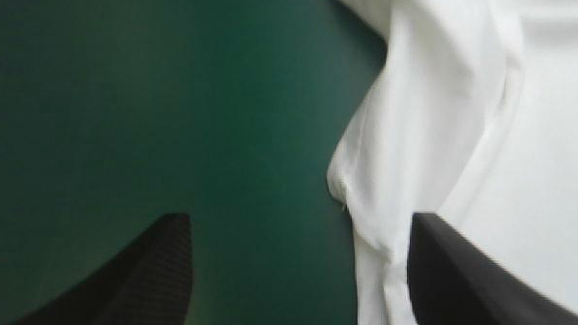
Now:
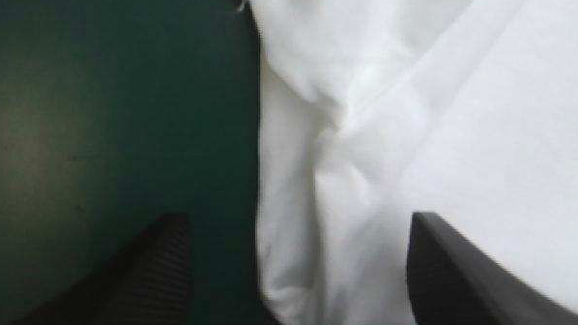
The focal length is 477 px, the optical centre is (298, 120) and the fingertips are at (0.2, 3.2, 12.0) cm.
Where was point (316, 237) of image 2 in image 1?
[388, 324]
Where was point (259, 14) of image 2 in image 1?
[351, 210]
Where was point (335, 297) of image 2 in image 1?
out of view
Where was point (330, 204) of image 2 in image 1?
[393, 304]
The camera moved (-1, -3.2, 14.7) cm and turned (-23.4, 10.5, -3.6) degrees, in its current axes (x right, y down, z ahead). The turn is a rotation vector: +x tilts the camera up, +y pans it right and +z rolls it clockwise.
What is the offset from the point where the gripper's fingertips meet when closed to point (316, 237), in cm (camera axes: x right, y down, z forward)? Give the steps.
Match in image 1: (388, 324)
Lens distortion: small
With the camera's turn undone = (388, 324) rotated by (23.4, -10.5, 3.6) degrees = (289, 118)
Parallax in y = 118 - 237 = -119 px
Pixels from centre = 118 - 120 = -2 px
Depth = (focal length * move down - pixels from centre * move ahead) / parallax = (477 * (-3.2) - (-2) * 14.7) / (-119) = (-1526.4 - (-29.4)) / (-119) = -1497 / (-119) = 12.6 cm
Right of the camera = (x - centre x) * depth / focal length = (316 - 298) * 12.6 / 477 = 0.5 cm
Down from the camera = (y - centre y) * depth / focal length = (237 - 120) * 12.6 / 477 = 3.1 cm
From the fingertips = (right, down, depth) - fingertips = (0.5, 3.1, 12.6) - (0.2, 3.2, 12.0) = (0.3, -0.1, 0.6) cm
Is that point where the fingertips would close? maybe
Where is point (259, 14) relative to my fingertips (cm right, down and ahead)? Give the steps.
Match in image 1: (351, 210)
Lens distortion: small
With the camera's turn undone = (351, 210) rotated by (23.4, -10.5, 3.6) degrees = (263, 12)
Parallax in x = 263 - 259 = 4 px, too small to triangulate
Depth by eye ~ 11.0 cm
Right of the camera = (x - centre x) * depth / focal length = (259 - 298) * 11.0 / 477 = -0.9 cm
Down from the camera = (y - centre y) * depth / focal length = (14 - 120) * 11.0 / 477 = -2.4 cm
From the fingertips = (right, down, depth) - fingertips = (-0.9, -2.4, 11.0) - (0.2, 3.2, 12.0) = (-1.1, -5.6, -1.0) cm
Is that point where the fingertips would close? no
